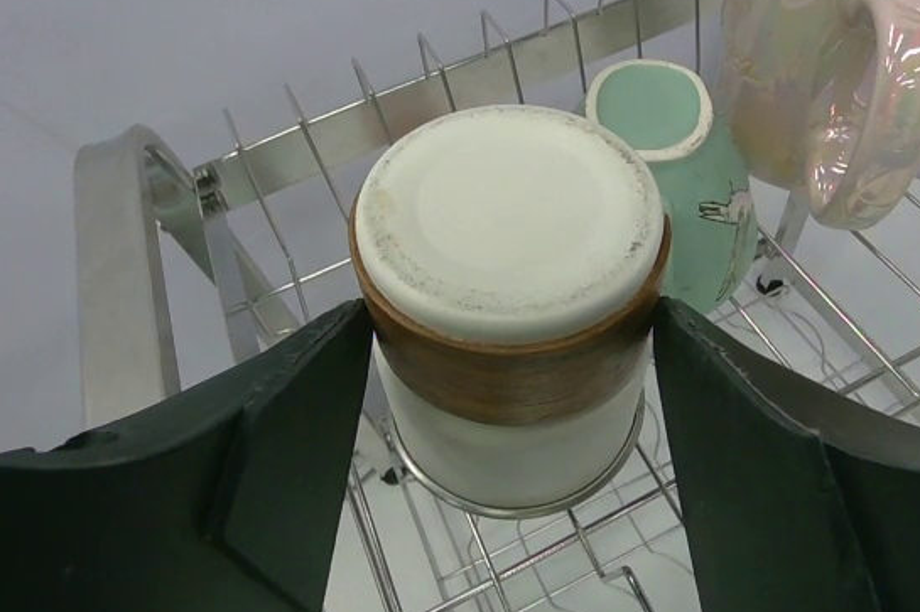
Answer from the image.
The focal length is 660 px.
(1) If the camera had to face the mint cup squarely, which way would it rotate, left or right?
Solution: right
(2) If a vertical line swept across the image from left to right, which would it hit last: the mint cup or the pink mug?
Solution: the pink mug
(3) To centre the dish rack at x=117, y=265 by extending the frame, which side should I extend, left or right?
Solution: left
(4) If you faced the camera, which of your ears, right or left, would be nearer to the pink mug?
Solution: left
(5) Which of the pink mug or the mint cup would a wiper moving upward from the image's bottom border reach sooner?
Solution: the mint cup
